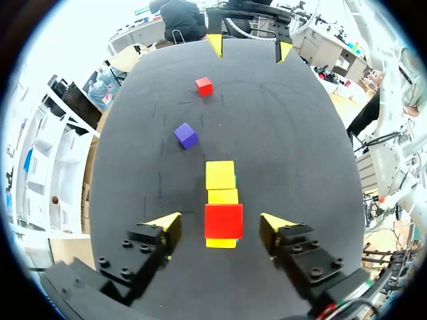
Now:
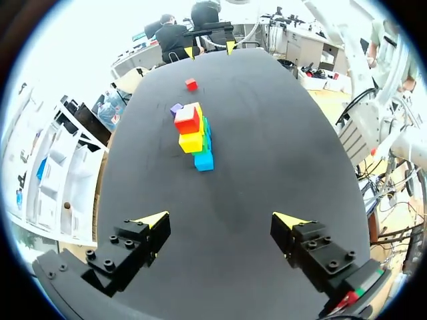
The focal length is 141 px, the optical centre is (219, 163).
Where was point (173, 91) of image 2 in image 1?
[177, 92]
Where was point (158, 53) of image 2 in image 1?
[161, 29]
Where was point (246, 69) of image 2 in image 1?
[277, 75]
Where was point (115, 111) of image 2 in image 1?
[107, 89]
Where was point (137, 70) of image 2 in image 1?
[135, 47]
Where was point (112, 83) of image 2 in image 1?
[105, 61]
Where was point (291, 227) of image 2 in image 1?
on the gripper
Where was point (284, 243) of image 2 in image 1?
on the gripper
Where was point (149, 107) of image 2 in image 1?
[143, 113]
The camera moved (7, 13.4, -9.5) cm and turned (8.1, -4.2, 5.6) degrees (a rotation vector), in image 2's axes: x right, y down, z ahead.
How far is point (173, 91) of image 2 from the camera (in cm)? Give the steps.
Same point in image 1: (177, 92)
Lens distortion: too large to triangulate
Estimated depth ~ 44.0 cm
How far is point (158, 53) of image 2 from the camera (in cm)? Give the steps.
Same point in image 1: (161, 29)
Lens distortion: too large to triangulate
Estimated depth ~ 207.6 cm
